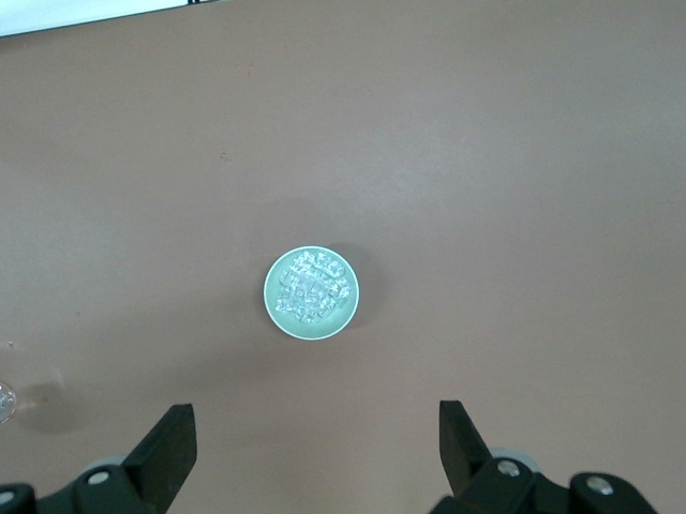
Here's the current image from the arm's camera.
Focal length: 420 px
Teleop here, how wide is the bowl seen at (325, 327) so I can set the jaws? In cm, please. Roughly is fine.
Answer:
about 14 centimetres
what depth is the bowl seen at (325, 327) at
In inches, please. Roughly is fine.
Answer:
about 24 inches
